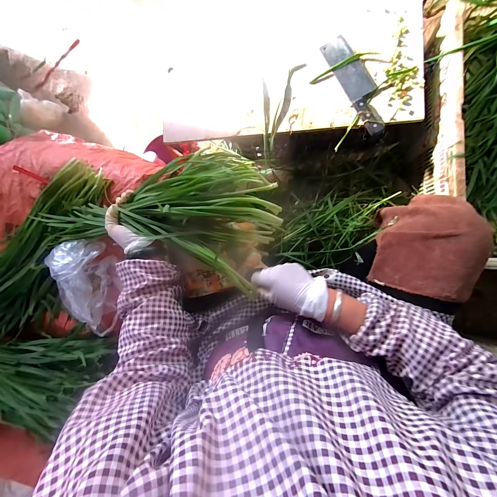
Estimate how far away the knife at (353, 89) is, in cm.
57.6
